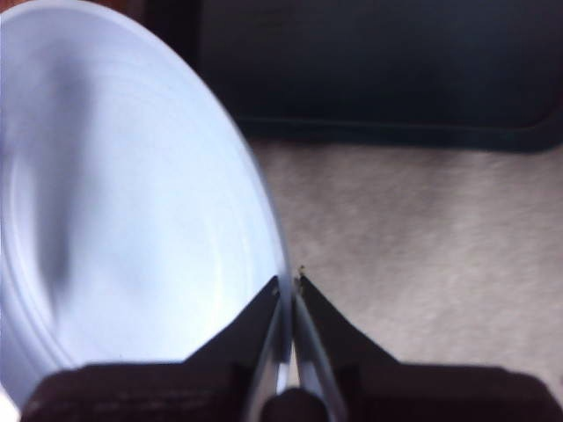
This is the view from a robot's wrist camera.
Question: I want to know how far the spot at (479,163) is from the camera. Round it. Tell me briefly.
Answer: 19 cm or so.

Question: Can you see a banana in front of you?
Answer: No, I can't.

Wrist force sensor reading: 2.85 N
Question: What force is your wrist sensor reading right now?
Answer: 2.85 N

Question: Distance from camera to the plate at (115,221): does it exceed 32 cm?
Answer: no

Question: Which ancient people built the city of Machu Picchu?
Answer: Machu Picchu was built by the Inca.

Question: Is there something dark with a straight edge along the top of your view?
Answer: Yes, there is.

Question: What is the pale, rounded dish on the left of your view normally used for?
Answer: Holding or serving food.

